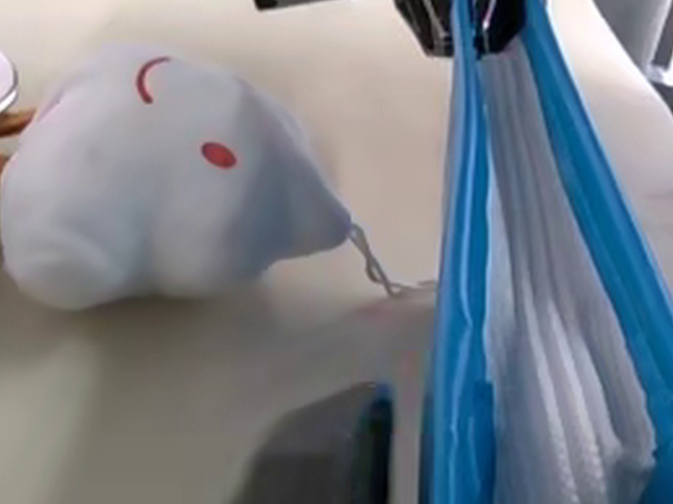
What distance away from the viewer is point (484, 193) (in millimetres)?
125

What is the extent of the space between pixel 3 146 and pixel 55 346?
7.7 centimetres

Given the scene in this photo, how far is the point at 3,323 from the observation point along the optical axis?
22.1 centimetres

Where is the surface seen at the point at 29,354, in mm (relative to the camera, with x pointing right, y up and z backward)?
(-62, -21, -212)

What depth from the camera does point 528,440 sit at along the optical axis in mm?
82

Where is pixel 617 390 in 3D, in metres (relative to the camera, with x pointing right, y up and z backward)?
(0.024, -0.012, -0.086)

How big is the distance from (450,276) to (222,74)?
142 mm

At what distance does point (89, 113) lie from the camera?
223 millimetres

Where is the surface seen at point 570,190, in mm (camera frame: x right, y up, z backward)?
(30, 8, -126)

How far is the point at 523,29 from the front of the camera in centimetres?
19.3

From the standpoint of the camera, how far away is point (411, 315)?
24.8 cm

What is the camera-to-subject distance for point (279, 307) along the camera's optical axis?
0.244 m

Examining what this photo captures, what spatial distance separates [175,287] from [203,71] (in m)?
0.051

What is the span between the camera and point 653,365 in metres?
0.086

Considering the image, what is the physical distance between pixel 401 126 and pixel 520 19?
155 mm

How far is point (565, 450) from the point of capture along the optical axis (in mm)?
79

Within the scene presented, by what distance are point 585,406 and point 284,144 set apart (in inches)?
6.23
